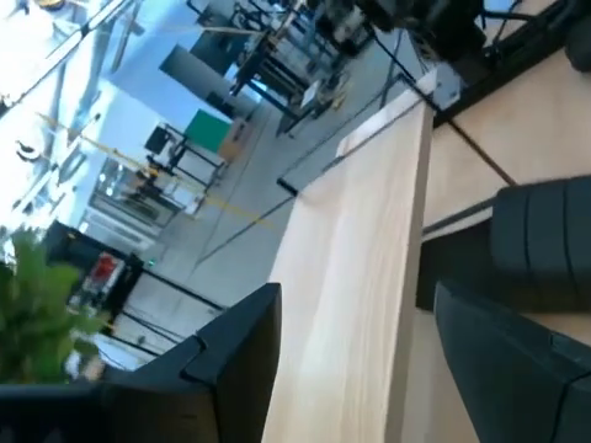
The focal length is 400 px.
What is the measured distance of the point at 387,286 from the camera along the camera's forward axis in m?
0.25

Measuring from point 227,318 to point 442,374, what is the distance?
32.8 centimetres

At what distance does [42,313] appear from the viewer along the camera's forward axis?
13.15 inches

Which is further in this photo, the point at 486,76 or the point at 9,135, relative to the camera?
the point at 9,135

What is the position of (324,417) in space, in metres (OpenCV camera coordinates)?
(0.017, 0.117, 0.234)

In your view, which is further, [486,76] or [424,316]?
[486,76]

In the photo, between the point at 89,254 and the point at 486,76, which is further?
the point at 89,254

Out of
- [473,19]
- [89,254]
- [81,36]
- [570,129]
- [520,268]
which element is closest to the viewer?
[520,268]

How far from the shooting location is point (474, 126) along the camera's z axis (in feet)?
1.66

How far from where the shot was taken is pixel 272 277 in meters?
0.41

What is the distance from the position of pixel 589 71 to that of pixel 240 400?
0.48 meters

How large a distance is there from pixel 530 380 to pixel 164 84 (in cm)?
515.9

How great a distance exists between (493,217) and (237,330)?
0.29 m

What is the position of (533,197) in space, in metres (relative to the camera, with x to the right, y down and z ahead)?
(0.182, -0.018, 0.293)

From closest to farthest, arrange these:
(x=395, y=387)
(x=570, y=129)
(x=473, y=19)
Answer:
(x=395, y=387) → (x=570, y=129) → (x=473, y=19)

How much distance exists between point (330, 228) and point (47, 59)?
4662 mm

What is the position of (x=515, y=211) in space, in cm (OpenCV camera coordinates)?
(17.0, -0.8, 29.7)

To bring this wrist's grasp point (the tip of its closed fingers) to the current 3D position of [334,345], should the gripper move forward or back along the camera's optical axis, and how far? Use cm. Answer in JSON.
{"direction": "forward", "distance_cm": 15.3}

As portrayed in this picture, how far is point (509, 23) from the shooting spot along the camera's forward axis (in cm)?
54.2

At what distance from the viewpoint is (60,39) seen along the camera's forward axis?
4.13m

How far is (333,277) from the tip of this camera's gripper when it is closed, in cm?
20.3

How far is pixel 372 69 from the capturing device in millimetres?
3747

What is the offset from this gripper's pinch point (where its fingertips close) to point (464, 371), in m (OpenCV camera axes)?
(0.021, 0.013, -0.023)

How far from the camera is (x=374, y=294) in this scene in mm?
253

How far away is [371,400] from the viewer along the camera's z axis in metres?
0.21

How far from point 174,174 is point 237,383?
486.6 centimetres

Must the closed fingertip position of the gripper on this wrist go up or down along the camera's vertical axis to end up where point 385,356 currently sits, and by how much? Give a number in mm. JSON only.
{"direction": "down", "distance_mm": 54}
